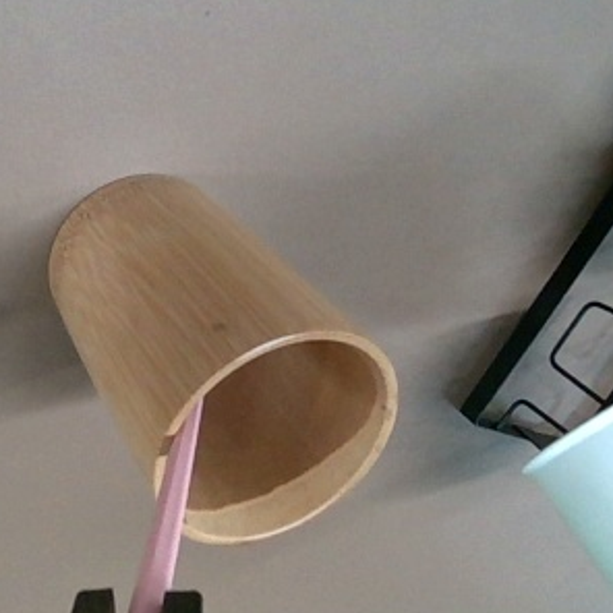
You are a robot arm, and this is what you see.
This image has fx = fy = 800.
Cropping away the upper part of the picture bit by bit, which of the brown cup at 220,359 or the chopstick at 164,545 is the last to remain?
The chopstick.
Which image direction, right or left, takes a centred tool toward the chopstick at 164,545?
Left.
